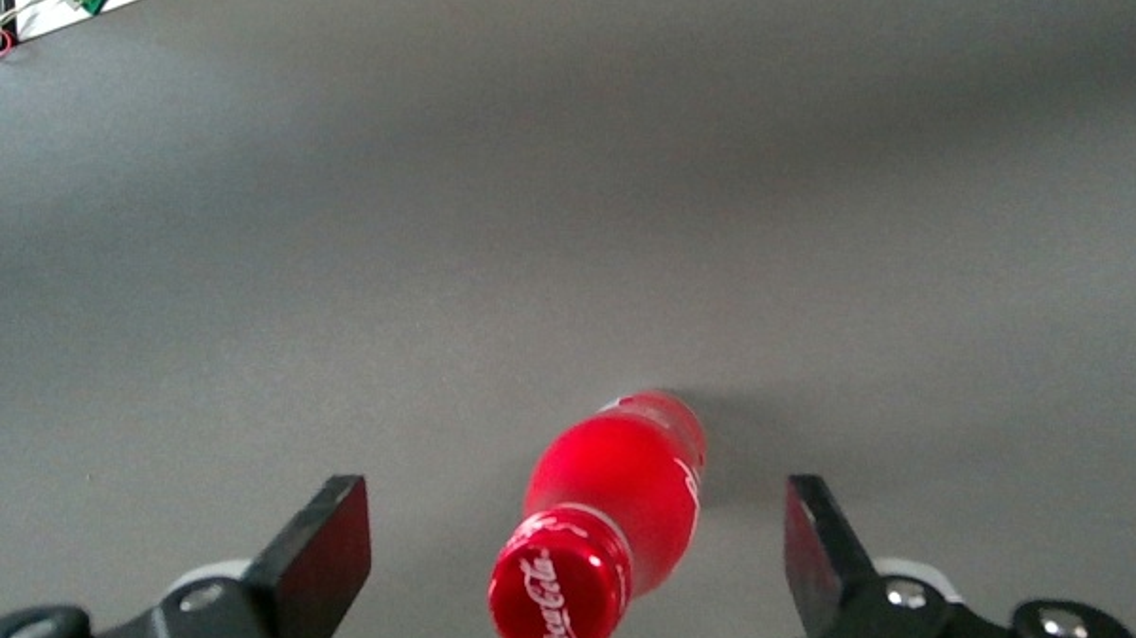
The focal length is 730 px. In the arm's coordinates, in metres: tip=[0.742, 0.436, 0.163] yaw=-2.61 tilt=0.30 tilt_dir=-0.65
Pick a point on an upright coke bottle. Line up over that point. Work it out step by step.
Upright coke bottle: at (618, 517)
Going straight down, the gripper lands at: (596, 462)
Gap right in the picture ≈ 0.008 m
Gap up in the picture ≈ -0.010 m
Picture right, in the arm's axes = (cos(yaw), sin(yaw)) = (cos(-2.61), sin(-2.61)) = (-0.862, -0.507)
Picture up, in the arm's axes = (-sin(yaw), cos(yaw)) = (0.507, -0.862)
Move = gap right · picture right + gap up · picture up = 0.008 · (-0.862, -0.507) + (-0.010) · (0.507, -0.862) = (-0.012, 0.005) m
Target = tip + move = (0.742, 0.436) + (-0.012, 0.005) = (0.730, 0.441) m
Distance to move = √((-0.012)² + 0.005²) = 0.013 m
Lined up already (within 0.02 m)? 0.013 < 0.02, so yes
